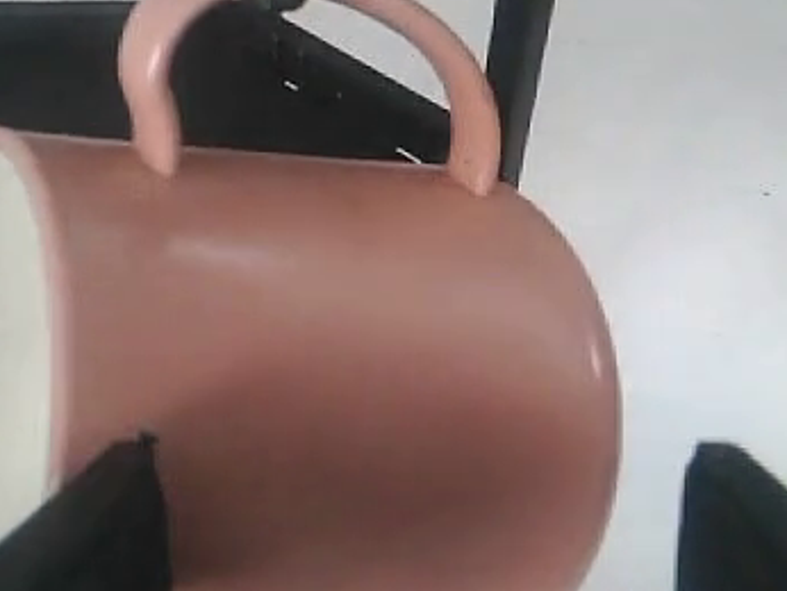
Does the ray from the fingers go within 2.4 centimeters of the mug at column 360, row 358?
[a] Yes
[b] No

a

